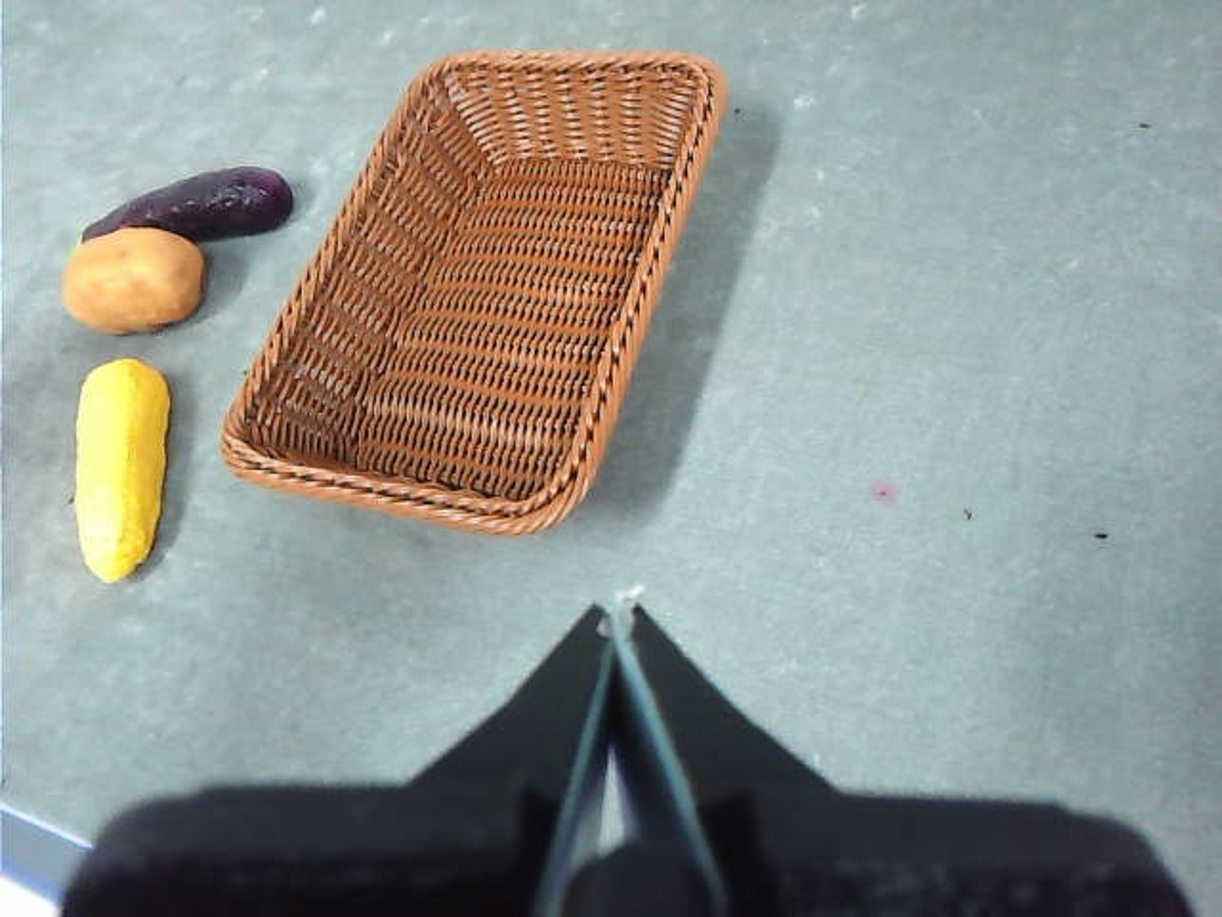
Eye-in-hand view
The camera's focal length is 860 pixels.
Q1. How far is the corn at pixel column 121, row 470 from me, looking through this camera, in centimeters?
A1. 45.6 cm

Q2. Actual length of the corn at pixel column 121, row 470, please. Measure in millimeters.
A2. 126 mm

